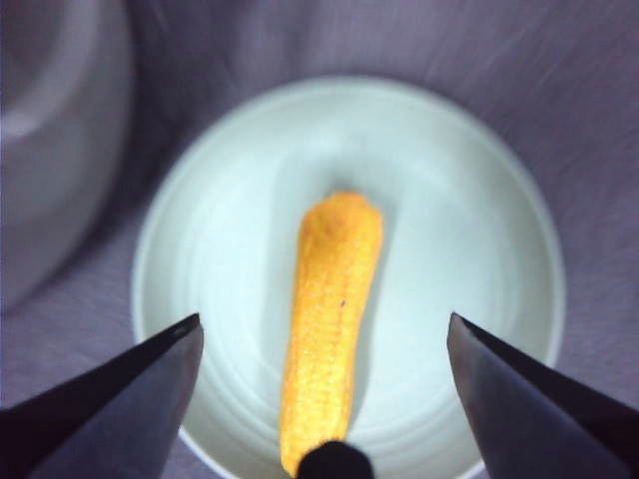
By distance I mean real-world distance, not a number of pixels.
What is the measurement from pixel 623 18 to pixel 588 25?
2.0cm

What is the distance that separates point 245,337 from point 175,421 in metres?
0.148

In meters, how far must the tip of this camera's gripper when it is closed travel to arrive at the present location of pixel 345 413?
0.087

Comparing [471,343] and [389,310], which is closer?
[471,343]

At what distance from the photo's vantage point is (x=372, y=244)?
20.1cm

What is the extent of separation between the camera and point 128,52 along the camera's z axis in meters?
0.195

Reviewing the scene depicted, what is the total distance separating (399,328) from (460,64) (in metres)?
0.143

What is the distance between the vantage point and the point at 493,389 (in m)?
0.086

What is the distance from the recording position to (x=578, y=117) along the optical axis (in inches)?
9.44

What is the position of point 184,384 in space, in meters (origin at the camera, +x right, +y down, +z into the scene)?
(-0.029, 0.030, 0.091)

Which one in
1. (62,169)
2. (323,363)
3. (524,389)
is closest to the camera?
(524,389)

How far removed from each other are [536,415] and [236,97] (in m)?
0.212

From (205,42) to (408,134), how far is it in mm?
117

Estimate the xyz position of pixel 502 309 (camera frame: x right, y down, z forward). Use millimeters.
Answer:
(89, 37, 231)

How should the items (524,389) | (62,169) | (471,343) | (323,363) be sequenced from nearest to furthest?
(524,389) → (471,343) → (62,169) → (323,363)

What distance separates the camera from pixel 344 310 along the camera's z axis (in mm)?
198

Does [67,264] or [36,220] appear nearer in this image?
[36,220]

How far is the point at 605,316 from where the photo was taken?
23.9 cm

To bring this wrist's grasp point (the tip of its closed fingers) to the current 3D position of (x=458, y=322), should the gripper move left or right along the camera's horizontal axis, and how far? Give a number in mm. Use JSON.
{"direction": "right", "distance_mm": 31}

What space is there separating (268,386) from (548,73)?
220 millimetres

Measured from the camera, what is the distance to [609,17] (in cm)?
24.0

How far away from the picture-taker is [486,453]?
8.4 centimetres

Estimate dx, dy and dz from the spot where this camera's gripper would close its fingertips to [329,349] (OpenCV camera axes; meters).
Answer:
(0.001, 0.023, 0.064)

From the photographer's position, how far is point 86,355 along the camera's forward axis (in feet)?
0.774

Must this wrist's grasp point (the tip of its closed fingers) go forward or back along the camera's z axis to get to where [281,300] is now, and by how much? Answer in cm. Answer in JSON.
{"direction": "forward", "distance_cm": 9.9}

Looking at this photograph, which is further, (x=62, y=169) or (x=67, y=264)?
(x=67, y=264)

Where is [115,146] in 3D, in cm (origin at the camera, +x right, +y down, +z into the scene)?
(-9.3, -4.0, 19.8)
